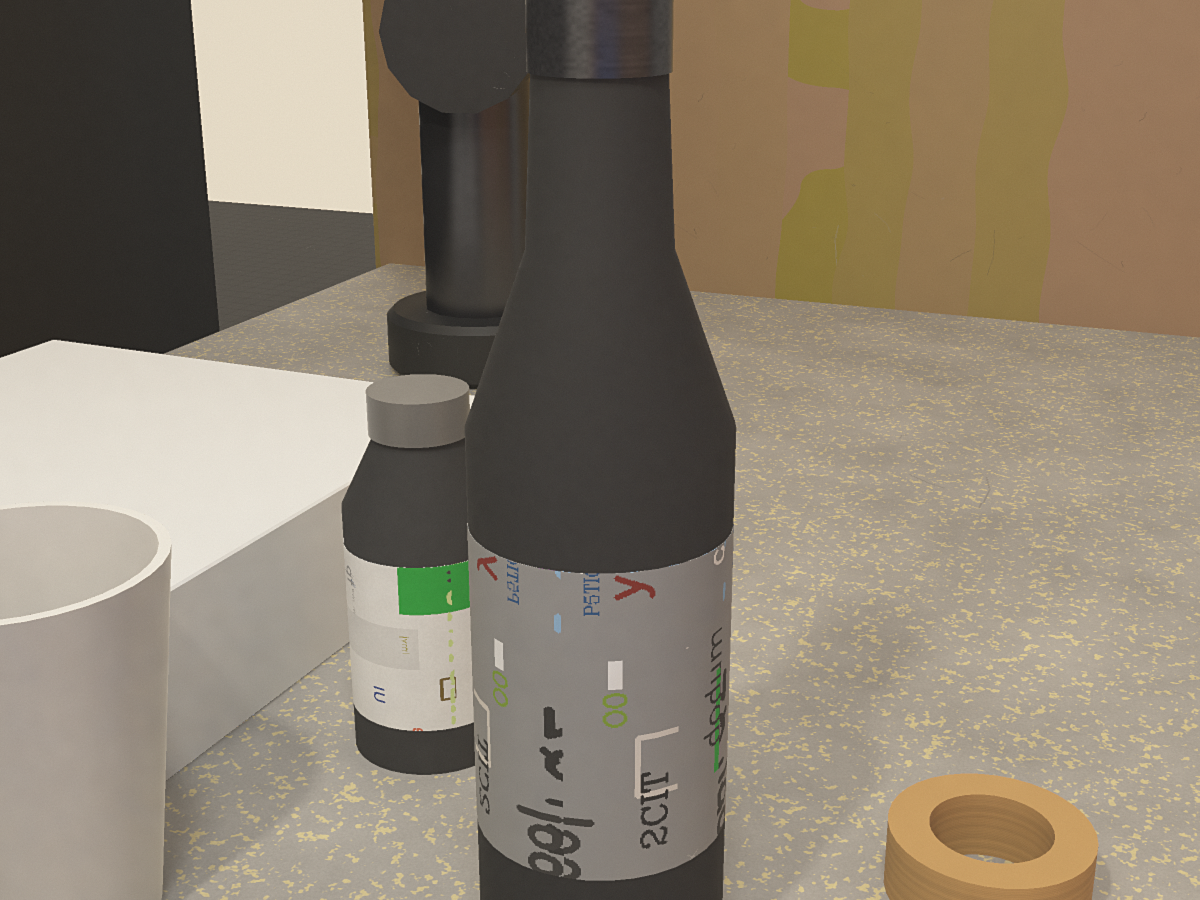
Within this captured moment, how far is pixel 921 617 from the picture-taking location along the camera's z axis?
56.3cm

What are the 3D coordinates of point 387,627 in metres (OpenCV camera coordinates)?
(-0.062, 0.052, 0.446)

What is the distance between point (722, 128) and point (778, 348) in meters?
0.180

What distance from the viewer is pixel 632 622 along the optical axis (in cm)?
32.2

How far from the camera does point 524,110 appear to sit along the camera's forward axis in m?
0.818

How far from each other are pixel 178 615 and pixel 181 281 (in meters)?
0.781

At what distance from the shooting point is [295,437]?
22.63 inches

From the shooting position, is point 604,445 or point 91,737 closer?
point 604,445

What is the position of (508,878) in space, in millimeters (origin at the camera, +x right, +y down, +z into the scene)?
(-21, 99, 353)

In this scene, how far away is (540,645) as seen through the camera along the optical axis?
0.327 m

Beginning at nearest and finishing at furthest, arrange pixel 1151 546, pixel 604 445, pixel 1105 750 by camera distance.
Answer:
pixel 604 445
pixel 1105 750
pixel 1151 546

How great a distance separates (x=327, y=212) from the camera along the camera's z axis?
18.052 ft

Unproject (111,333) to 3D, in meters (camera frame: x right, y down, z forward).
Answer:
(-0.357, -0.085, 1.117)

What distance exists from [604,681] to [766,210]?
28.51 inches

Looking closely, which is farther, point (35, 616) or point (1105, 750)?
point (1105, 750)

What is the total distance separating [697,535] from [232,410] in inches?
12.96

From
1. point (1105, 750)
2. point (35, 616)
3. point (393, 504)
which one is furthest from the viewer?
point (1105, 750)

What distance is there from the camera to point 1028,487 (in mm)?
690

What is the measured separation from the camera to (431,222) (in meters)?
0.834

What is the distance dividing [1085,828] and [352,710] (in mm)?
230

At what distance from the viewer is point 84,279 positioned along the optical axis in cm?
108.3

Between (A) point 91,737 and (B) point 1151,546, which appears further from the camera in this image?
(B) point 1151,546

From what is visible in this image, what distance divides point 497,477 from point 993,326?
696 millimetres
